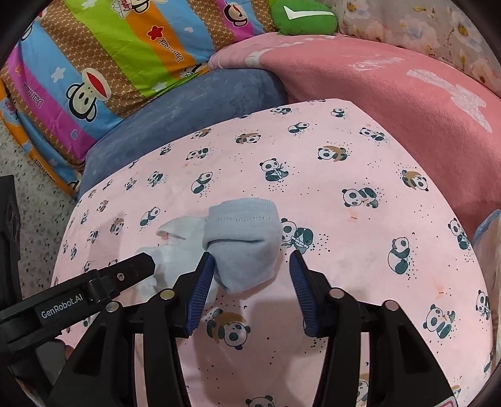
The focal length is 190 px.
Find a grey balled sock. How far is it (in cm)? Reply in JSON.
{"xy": [242, 232], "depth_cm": 11.5}
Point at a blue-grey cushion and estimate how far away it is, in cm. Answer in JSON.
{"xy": [221, 95], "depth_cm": 47.7}
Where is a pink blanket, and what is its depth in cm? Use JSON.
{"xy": [371, 79], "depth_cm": 24.7}
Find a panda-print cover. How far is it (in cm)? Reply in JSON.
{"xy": [359, 245], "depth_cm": 13.6}
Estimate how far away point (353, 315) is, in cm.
6.1
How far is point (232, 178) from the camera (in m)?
0.214
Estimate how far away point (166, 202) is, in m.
0.223
